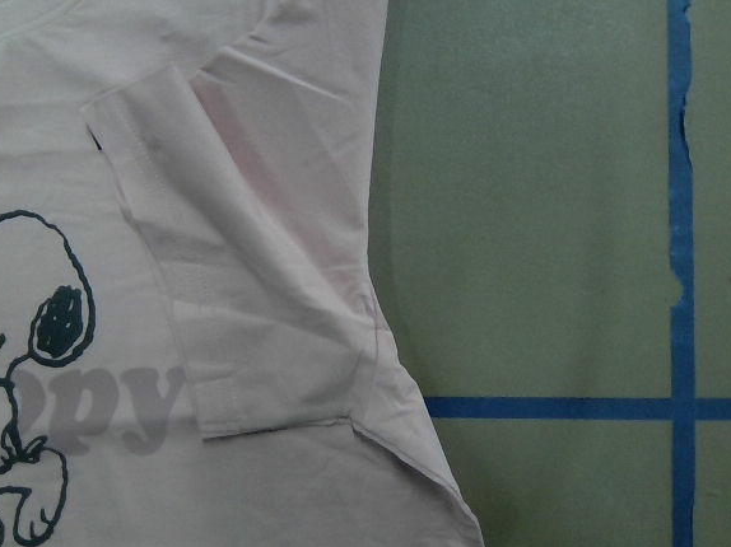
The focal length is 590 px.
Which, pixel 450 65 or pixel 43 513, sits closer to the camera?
pixel 450 65

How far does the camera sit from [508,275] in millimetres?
267

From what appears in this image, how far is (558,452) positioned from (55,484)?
0.800ft

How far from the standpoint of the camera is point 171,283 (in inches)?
11.24

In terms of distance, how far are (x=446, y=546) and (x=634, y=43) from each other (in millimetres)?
242

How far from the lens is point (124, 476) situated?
29.1 cm

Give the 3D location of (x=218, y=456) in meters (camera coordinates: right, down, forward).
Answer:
(-0.070, 0.088, 0.285)

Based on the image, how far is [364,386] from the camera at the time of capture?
10.44 inches

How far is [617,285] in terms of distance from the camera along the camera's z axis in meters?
0.261

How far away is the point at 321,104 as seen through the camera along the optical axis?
0.276 metres

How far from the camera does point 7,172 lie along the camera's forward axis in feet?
0.969

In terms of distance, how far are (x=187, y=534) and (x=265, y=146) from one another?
0.626ft

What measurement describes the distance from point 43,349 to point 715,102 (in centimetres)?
33.5

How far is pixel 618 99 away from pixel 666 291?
8.8cm

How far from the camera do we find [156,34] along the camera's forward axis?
0.935ft

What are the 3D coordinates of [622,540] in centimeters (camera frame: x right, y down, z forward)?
(11.4, 11.9, 26.3)

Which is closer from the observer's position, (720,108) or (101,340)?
(720,108)

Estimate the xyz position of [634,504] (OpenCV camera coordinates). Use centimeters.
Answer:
(12.0, 10.3, 26.2)

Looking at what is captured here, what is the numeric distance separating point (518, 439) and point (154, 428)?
0.173m

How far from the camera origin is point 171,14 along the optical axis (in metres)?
0.284
